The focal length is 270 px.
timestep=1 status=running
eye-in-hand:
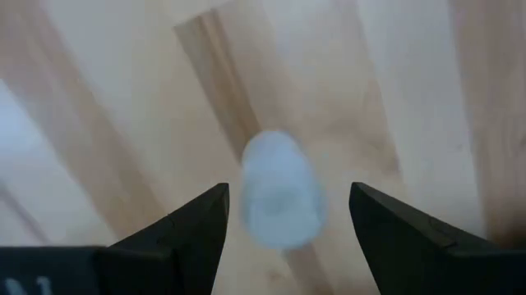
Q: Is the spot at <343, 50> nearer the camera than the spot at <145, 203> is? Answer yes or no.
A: yes
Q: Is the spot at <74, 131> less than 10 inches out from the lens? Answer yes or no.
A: yes
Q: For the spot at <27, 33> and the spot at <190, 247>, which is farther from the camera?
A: the spot at <27, 33>
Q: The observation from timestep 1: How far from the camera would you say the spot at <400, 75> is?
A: about 5.7 inches
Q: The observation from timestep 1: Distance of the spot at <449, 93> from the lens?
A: about 5.9 inches
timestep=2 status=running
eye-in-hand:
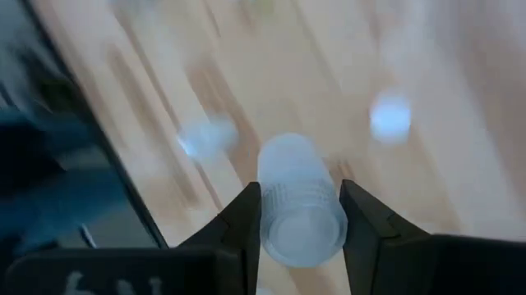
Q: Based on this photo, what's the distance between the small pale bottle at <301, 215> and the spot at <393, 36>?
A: about 8.2 inches
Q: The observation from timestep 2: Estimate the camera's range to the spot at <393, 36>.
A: about 8.8 inches
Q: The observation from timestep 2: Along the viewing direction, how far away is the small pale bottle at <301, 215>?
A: about 3.2 inches
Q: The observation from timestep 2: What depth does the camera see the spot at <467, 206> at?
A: about 9.2 inches
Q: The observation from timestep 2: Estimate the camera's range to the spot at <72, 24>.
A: about 12.8 inches
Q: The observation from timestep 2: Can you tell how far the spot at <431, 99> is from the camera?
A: about 8.9 inches
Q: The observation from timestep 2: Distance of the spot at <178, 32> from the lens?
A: about 11.2 inches
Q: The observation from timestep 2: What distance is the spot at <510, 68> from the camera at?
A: about 8.0 inches
